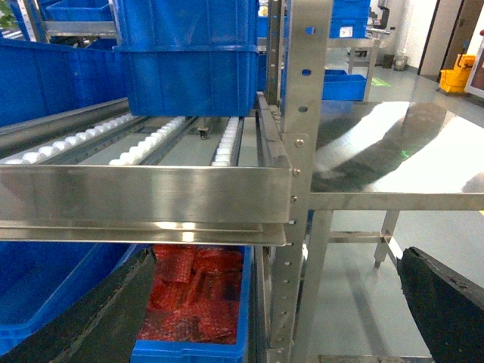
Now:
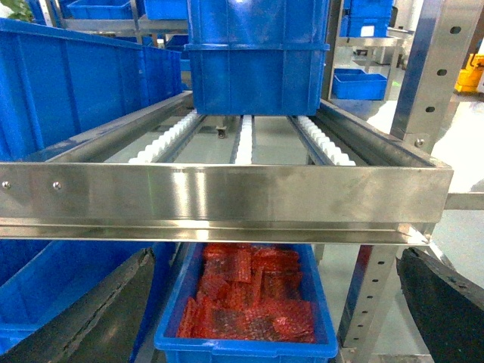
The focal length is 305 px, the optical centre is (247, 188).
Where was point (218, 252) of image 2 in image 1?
[162, 252]
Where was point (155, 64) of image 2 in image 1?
[94, 66]
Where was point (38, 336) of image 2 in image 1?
on the gripper
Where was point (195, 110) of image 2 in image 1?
[129, 111]
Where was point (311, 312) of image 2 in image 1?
[239, 313]
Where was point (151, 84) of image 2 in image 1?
[90, 86]
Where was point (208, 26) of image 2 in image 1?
[134, 28]
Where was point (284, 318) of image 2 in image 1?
[209, 319]
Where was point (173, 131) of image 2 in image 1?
[88, 132]
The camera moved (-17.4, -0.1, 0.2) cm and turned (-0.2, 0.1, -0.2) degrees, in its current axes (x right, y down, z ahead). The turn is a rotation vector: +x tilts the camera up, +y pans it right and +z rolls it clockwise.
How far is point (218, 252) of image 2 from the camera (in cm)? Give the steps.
Same point in image 1: (162, 252)
Lens distortion: small
Corrected for the turn = (162, 252) rotated by (0.2, -0.1, 0.2) degrees = (161, 251)
Shift in x = 161 - 218 = -57 px
Pixels from centre = 161 - 247 = -86 px
Depth = (focal length × move right - pixels from centre × move ahead) / shift = (305 × (-17.4) - (-86) × 0.2) / (-57) = (-5307 - (-17.2)) / (-57) = -5289.8 / (-57) = 92.8 cm
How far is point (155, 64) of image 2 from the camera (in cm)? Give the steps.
Same point in image 1: (94, 66)
Lens distortion: small
Corrected for the turn = (94, 66) rotated by (0.2, -0.1, 0.2) degrees = (94, 64)
Shift in x = 94 - 155 = -61 px
Pixels from centre = 94 - 247 = -153 px
Depth = (focal length × move right - pixels from centre × move ahead) / shift = (305 × (-17.4) - (-153) × 0.2) / (-61) = (-5307 - (-30.6)) / (-61) = -5276.4 / (-61) = 86.5 cm
